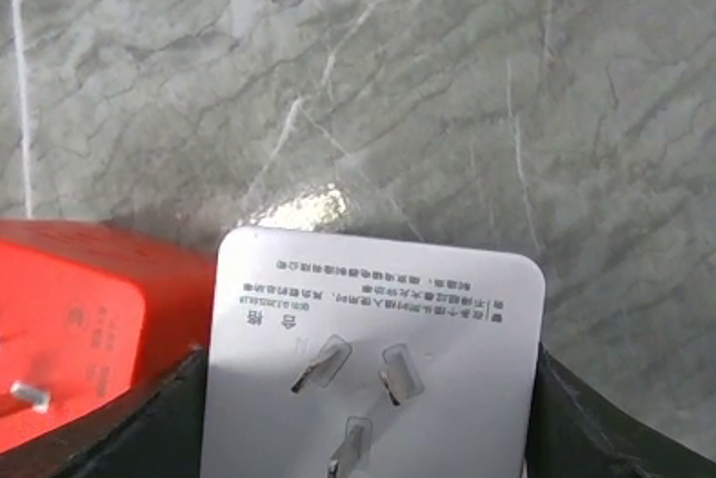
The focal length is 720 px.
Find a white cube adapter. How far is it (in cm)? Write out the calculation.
Pixel: (371, 362)
Opposite edges: (208, 385), (527, 421)
Apparent span = sqrt((527 - 208)^2 + (421 - 385)^2) = 321 px
True span ≈ 5.9 cm
Depth = focal length * true span / apparent span = 720 * 5.9 / 321 = 13.2 cm
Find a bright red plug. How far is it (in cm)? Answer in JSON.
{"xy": [28, 322], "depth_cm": 14.4}
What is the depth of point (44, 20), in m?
0.203
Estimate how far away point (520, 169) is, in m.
0.183
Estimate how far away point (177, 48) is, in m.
0.197
